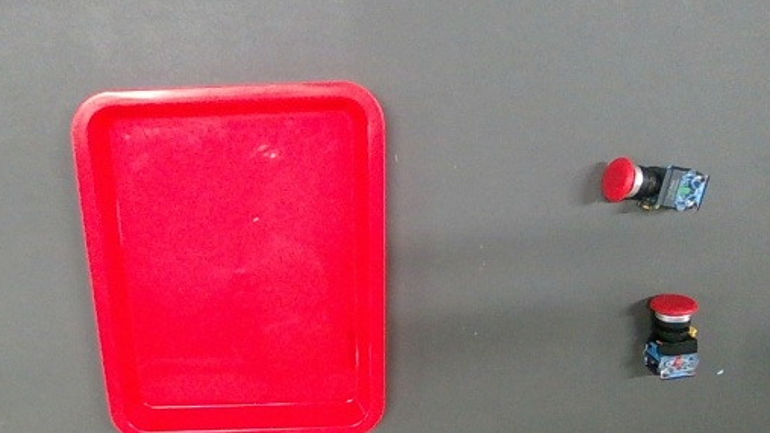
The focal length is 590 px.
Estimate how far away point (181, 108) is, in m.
0.508
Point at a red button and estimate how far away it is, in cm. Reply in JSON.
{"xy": [620, 171], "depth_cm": 51.2}
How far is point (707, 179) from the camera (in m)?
0.510
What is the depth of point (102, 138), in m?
0.515
